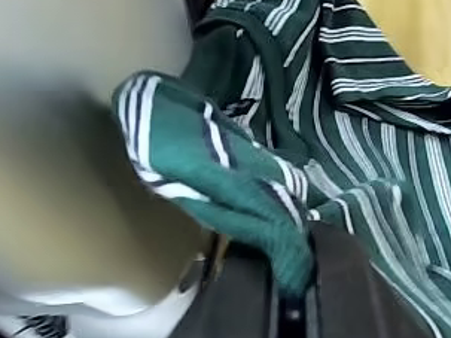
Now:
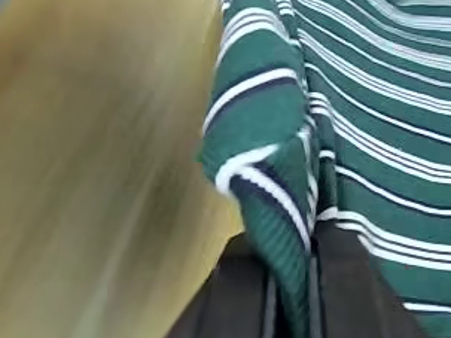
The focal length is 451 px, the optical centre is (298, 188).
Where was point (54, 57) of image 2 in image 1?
hidden
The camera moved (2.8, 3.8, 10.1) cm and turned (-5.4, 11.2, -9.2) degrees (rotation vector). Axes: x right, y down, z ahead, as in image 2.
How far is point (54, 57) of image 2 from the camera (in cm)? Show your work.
Same point in image 1: hidden, so can't triangulate
Estimated depth ≈ 19.8 cm
